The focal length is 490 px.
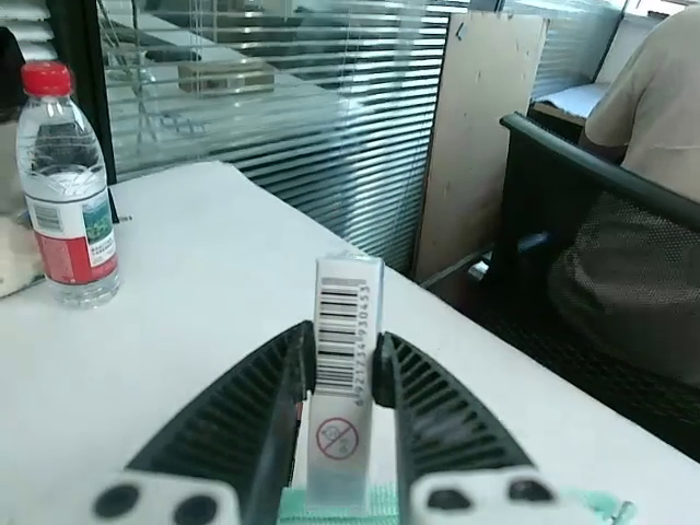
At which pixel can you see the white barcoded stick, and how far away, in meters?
(349, 306), 0.137 meters

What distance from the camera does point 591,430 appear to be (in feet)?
1.497

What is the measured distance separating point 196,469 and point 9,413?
385 millimetres

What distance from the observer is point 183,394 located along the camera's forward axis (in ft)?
1.366

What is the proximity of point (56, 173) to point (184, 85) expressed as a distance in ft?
1.326

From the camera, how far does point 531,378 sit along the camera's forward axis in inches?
19.63

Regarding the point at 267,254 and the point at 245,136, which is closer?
the point at 267,254

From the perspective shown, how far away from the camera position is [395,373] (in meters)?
0.120

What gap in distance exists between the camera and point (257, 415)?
101mm

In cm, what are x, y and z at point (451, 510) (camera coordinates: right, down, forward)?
(1.4, 3.8, 7.6)

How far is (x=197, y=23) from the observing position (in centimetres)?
71.7

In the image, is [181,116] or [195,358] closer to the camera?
[195,358]

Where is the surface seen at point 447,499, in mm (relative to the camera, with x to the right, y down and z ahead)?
(14, 37, 78)

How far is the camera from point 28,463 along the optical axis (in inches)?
13.73

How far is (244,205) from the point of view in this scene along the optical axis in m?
0.678

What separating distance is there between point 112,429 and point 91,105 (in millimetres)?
395

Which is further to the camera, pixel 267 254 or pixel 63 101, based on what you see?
pixel 267 254

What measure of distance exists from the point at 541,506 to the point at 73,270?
1.524ft
